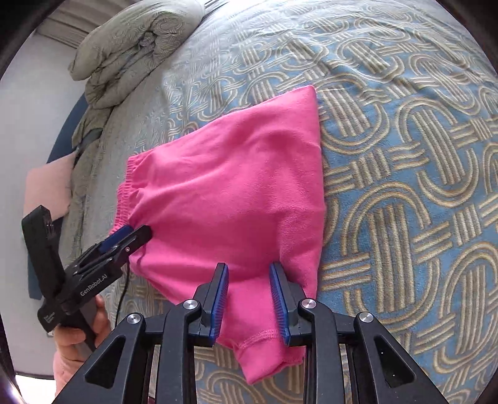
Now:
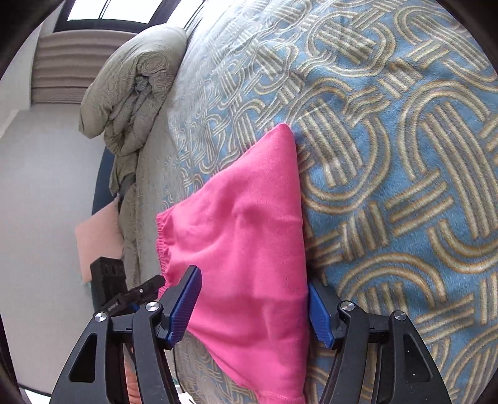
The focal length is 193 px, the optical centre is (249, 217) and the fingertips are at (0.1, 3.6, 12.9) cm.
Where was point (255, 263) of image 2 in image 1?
[275, 181]
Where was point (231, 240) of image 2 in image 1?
[242, 164]
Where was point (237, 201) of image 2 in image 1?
[259, 130]
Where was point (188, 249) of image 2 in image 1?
[174, 180]
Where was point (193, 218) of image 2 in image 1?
[187, 151]
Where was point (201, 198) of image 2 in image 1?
[202, 134]
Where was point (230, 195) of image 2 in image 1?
[248, 126]
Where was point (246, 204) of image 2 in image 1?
[272, 131]
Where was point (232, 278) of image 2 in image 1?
[241, 197]
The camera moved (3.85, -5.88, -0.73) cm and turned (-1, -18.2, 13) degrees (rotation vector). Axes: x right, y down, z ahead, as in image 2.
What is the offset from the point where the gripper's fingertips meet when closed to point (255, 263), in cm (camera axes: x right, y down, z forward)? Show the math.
In image 1: (275, 181)
Lens distortion: small
With the camera's turn undone = (275, 181) rotated by (1, 18.2, -13) degrees = (332, 161)
Disparity in y = 161 − 263 = -102 px
Pixels from centre = 161 − 217 = -56 px
Depth = (focal length × move down − pixels from centre × move ahead) / disparity = (193 × (-5.88) − (-56) × (-0.73)) / (-102) = (-1134.84 − 40.88) / (-102) = -1175.72 / (-102) = 11.5 cm
Right of the camera = (x − centre x) × depth / focal length = (255 − 249) × 11.5 / 193 = 0.4 cm
Down from the camera = (y − centre y) × depth / focal length = (263 − 217) × 11.5 / 193 = 2.7 cm
From the fingertips = (right, down, depth) − fingertips = (0.4, 2.7, 11.5) − (0.1, 3.6, 12.9) = (0.3, -0.9, -1.4) cm
Between the fingers? maybe
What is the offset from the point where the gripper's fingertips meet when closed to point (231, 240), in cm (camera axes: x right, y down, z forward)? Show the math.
In image 1: (242, 164)
Lens distortion: small
With the camera's turn undone = (242, 164) rotated by (1, 18.2, -13) degrees = (291, 155)
Disparity in y = 155 − 240 = -85 px
Pixels from centre = 155 − 217 = -62 px
Depth = (focal length × move down − pixels from centre × move ahead) / disparity = (193 × (-5.88) − (-62) × (-0.73)) / (-85) = (-1134.84 − 45.26) / (-85) = -1180.1 / (-85) = 13.9 cm
Right of the camera = (x − centre x) × depth / focal length = (231 − 249) × 13.9 / 193 = -1.3 cm
Down from the camera = (y − centre y) × depth / focal length = (240 − 217) × 13.9 / 193 = 1.7 cm
From the fingertips = (right, down, depth) − fingertips = (-1.3, 1.7, 13.9) − (0.1, 3.6, 12.9) = (-1.4, -1.9, 1.0) cm
Between the fingers? maybe
